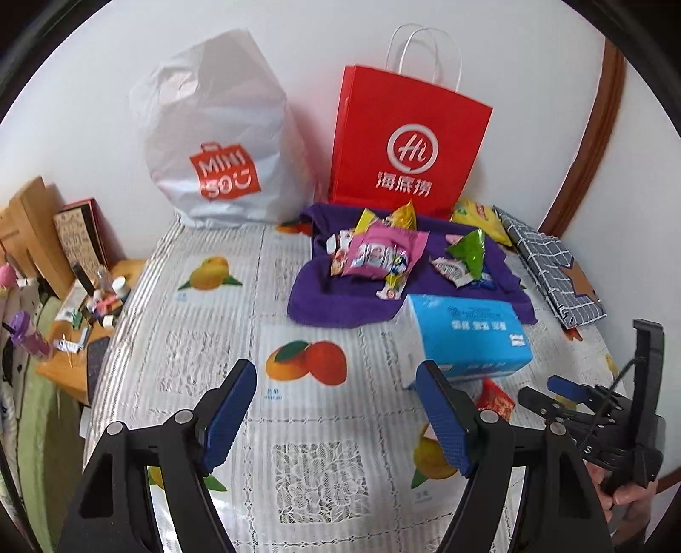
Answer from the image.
- Estimate the distance between the camera and point <449, 369>.
- The camera is 22.4 cm from point <449, 369>.
- does the camera sit more than 70 cm from point <545, 339>
Answer yes or no.
- No
- Determine whether point <439, 416> or point <414, 326> is closer to the camera.
- point <439, 416>
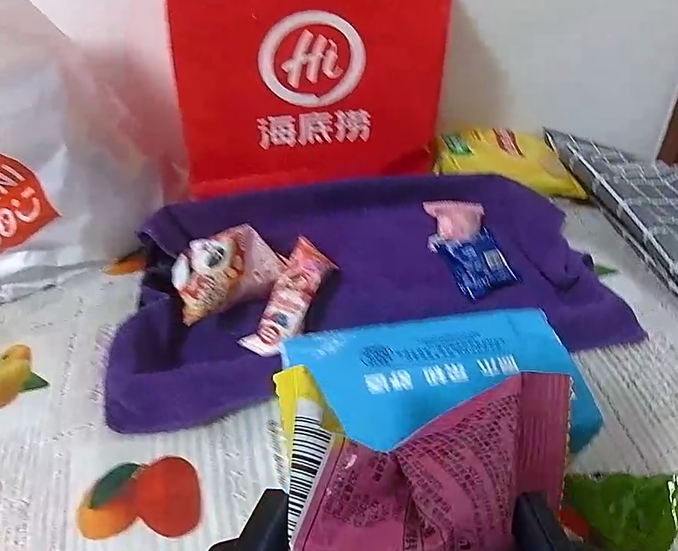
- Estimate the distance between the camera and point <516, 228>.
- The camera is 40.3 cm from point <516, 228>.
- does the camera sit more than 30 cm from point <634, 46>
Answer yes or no.
- Yes
- Determine whether point <524, 472> or point <577, 510> is closer to the camera.
- point <524, 472>
